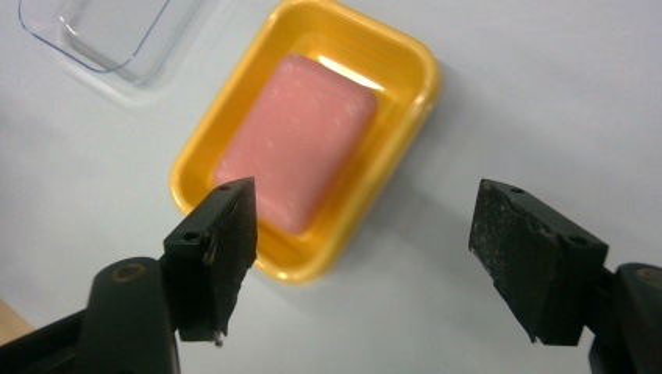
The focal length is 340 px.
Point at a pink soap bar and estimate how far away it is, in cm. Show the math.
Pixel: (297, 139)
Endpoints: (249, 112), (338, 167)
Apparent size = sqrt((338 - 249)^2 + (167 - 112)^2) = 105 px
True size: about 5.0 cm
Depth = focal length * true size / apparent size = 340 * 5.0 / 105 = 16.2 cm
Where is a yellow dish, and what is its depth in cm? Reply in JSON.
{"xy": [387, 147], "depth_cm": 15.2}
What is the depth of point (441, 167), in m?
0.182
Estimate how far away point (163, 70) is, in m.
0.219
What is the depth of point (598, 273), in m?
0.065
